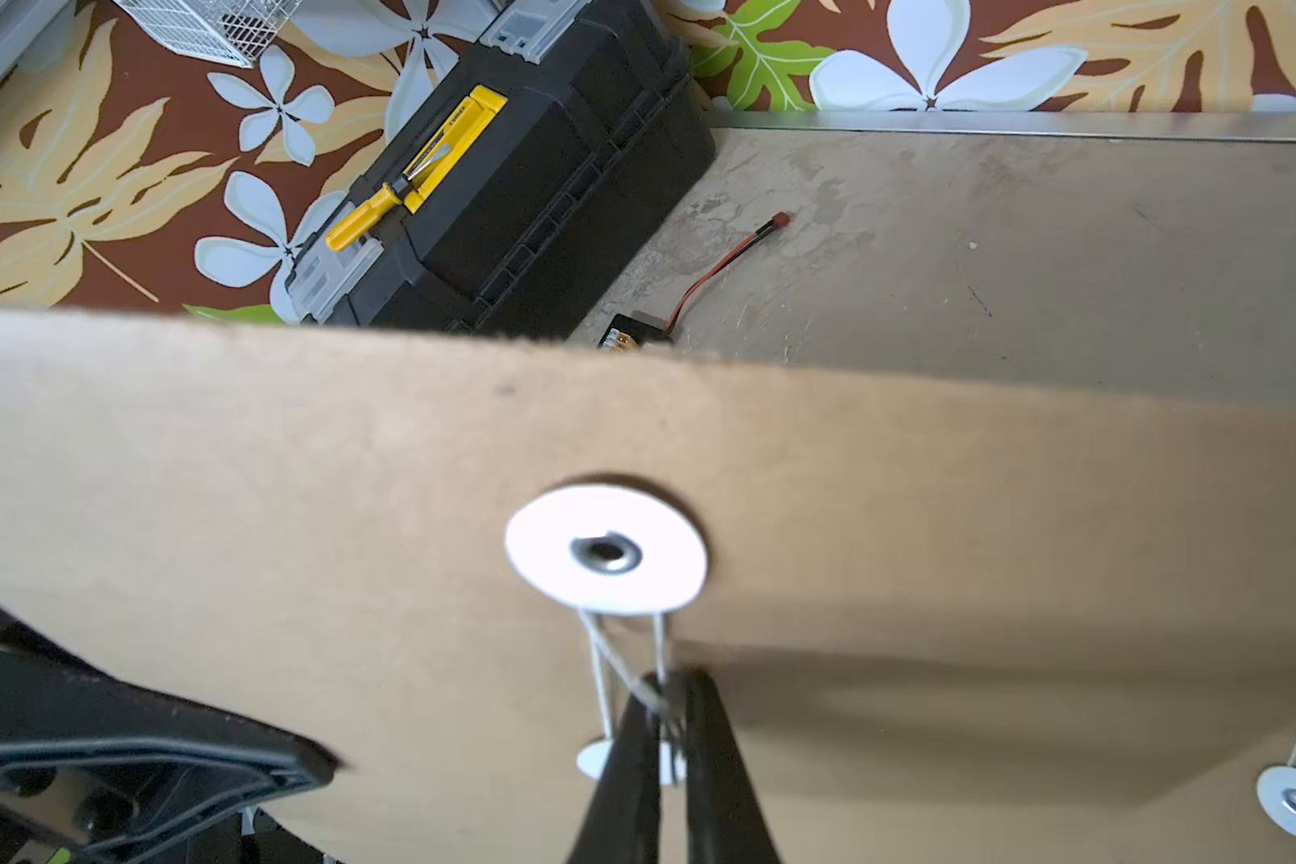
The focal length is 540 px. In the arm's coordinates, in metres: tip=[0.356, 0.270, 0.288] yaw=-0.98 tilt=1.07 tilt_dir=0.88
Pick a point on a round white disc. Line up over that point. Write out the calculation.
Round white disc: pixel (592, 757)
Where the gripper would land: (670, 708)
Gap right in the picture ≈ 0.000 m
Gap up in the picture ≈ -0.007 m
Picture right, in the arm's axes = (cos(yaw), sin(yaw)) = (cos(-0.98), sin(-0.98)) = (0.557, -0.830)
Picture up, in the arm's axes = (-sin(yaw), cos(yaw)) = (0.830, 0.557)
Move = gap right × picture right + gap up × picture up = 0.000 × (0.557, -0.830) + (-0.007) × (0.830, 0.557) = (-0.006, -0.004) m
New position = tip + move = (0.356, 0.270) + (-0.006, -0.004) = (0.350, 0.266) m
Distance to move = √((-0.006)² + (-0.004)²) = 0.007 m
Already lined up (within 0.02 m)? 0.007 < 0.02, so yes
